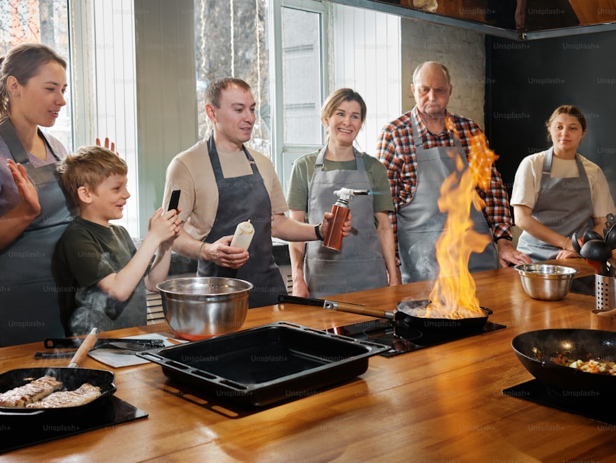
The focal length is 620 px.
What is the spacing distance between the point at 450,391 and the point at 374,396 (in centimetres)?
18

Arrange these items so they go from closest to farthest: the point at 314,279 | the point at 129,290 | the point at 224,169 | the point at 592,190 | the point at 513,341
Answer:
the point at 513,341 → the point at 129,290 → the point at 224,169 → the point at 314,279 → the point at 592,190

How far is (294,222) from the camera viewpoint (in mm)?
3166

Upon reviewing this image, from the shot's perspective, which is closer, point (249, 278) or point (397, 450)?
point (397, 450)

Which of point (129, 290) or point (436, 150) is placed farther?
point (436, 150)

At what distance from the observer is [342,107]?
3464mm

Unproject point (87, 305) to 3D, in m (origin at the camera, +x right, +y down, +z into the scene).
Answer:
(-0.83, 0.28, 2.32)

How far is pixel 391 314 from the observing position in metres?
1.95

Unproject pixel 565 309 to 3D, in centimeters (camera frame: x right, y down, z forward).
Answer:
(93, 28, 224)

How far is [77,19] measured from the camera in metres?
3.73

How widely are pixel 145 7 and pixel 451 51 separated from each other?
2.86 meters

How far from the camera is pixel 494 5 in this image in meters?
2.25

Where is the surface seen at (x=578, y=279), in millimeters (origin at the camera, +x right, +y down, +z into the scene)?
(1204, 212, 2746)

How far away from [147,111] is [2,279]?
165 centimetres

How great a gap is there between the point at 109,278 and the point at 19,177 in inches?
19.1

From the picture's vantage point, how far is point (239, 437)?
1151mm

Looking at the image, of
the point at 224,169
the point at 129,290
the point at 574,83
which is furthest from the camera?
the point at 574,83

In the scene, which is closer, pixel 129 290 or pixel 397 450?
pixel 397 450

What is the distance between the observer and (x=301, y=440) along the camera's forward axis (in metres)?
1.14

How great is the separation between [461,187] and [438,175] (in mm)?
429

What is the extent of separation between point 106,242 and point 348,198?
43.0 inches

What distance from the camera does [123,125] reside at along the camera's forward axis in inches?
147

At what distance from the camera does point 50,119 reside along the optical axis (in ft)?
8.11
